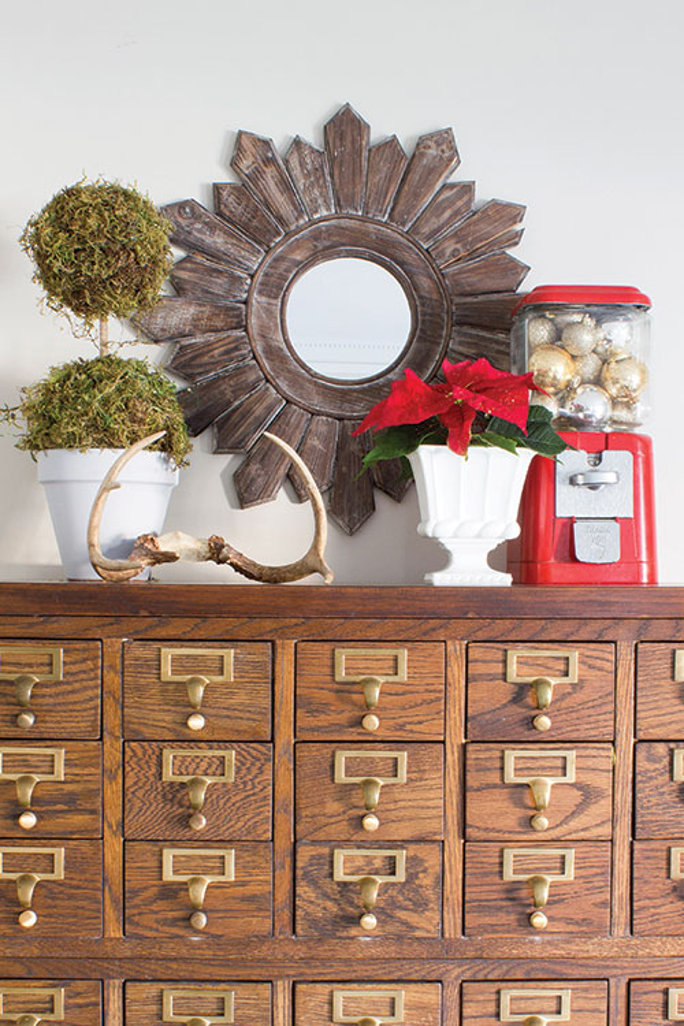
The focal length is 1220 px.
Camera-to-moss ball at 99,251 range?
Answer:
143 cm from the camera.
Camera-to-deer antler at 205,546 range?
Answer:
139 cm from the camera.
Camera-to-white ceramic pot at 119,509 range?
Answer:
141 cm from the camera.
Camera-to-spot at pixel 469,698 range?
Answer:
133 cm from the camera.
